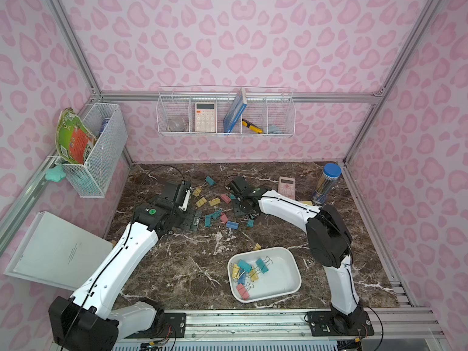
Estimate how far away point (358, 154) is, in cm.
118.8
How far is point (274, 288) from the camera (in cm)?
81.9
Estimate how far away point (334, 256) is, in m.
0.533
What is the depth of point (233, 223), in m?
0.990
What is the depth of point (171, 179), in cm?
117.0
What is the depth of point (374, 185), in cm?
107.7
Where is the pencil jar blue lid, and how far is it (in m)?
(331, 171), 0.927 m
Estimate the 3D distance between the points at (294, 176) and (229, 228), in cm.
44.6
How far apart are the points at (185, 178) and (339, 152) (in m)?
0.842
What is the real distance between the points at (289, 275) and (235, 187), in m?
0.393
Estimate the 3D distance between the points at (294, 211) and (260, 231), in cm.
40.1
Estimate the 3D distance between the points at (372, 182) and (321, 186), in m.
0.300
